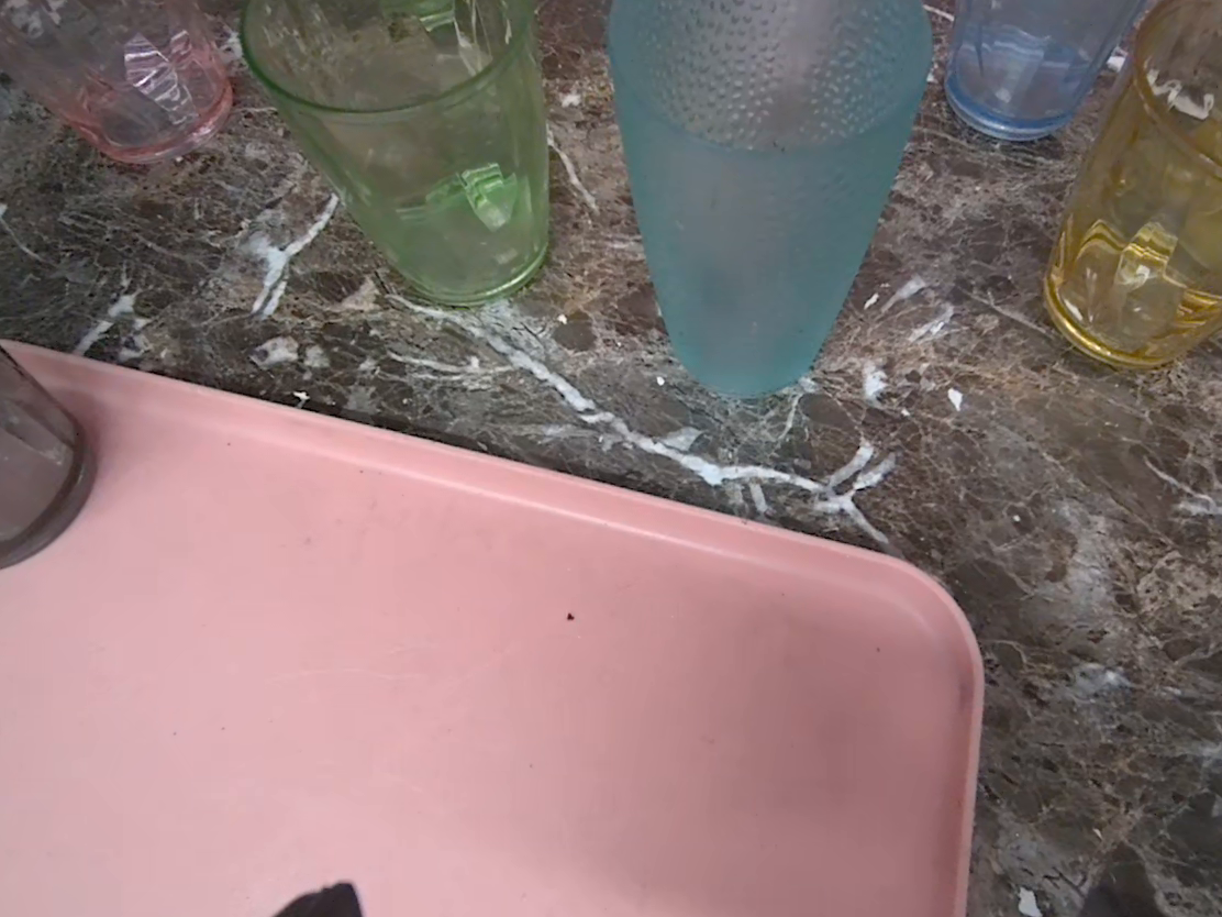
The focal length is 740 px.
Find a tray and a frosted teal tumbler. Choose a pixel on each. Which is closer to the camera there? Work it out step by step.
Tray: at (570, 710), depth ≈ 22.8 cm
Frosted teal tumbler: at (768, 28), depth ≈ 20.6 cm
Depths: 20.6 < 22.8
Answer: frosted teal tumbler
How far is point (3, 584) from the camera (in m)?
0.241
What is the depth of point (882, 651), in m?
0.236
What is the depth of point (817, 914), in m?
0.208
